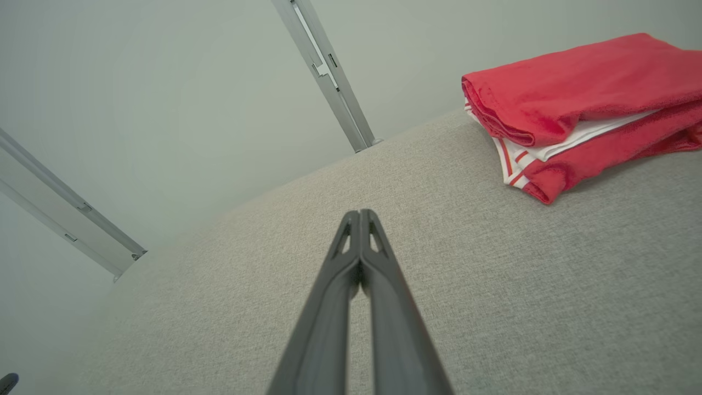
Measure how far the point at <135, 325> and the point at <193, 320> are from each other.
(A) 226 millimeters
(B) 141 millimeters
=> (B) 141 millimeters
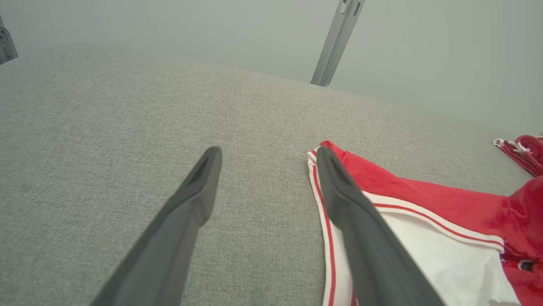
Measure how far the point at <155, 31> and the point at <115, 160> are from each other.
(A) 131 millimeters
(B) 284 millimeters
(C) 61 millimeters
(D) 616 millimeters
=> (D) 616 millimeters
